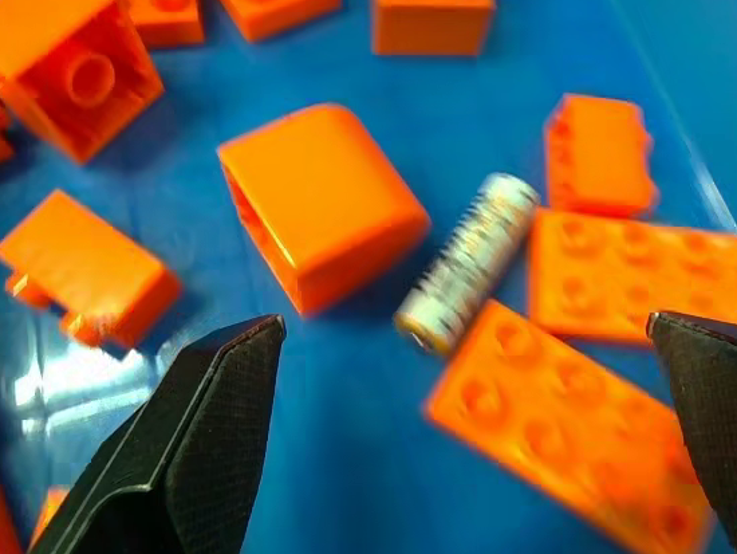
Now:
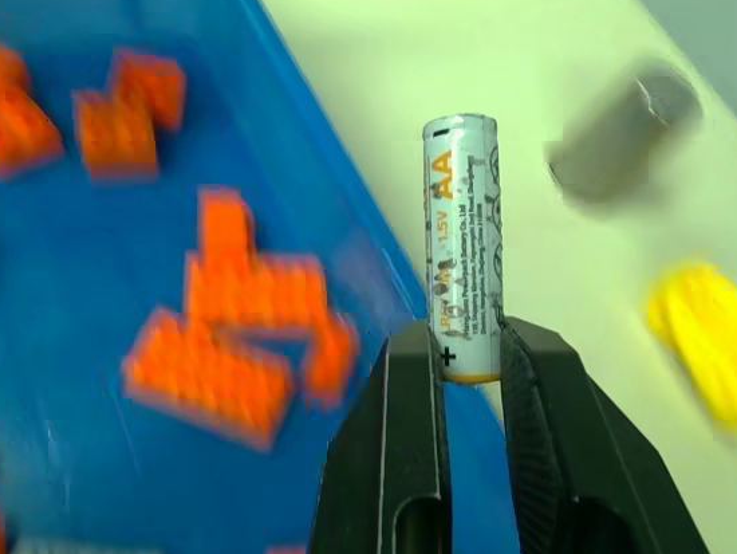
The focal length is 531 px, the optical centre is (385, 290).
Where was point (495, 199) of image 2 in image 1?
moved
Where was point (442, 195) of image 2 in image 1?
moved
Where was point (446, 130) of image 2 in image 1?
moved
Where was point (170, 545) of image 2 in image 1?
out of view
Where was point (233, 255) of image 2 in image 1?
[622, 203]
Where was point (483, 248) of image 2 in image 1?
moved
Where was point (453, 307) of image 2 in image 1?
moved
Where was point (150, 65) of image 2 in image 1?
out of view
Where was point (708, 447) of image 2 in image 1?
out of view
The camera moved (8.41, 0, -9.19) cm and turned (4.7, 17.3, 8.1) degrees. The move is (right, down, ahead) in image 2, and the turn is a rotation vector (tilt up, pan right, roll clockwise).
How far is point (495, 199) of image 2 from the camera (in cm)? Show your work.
Same point in image 1: it moved, so can't triangulate
Depth ≈ 9.7 cm
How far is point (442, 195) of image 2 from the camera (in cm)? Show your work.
Same point in image 1: it moved, so can't triangulate
Depth ≈ 9.6 cm
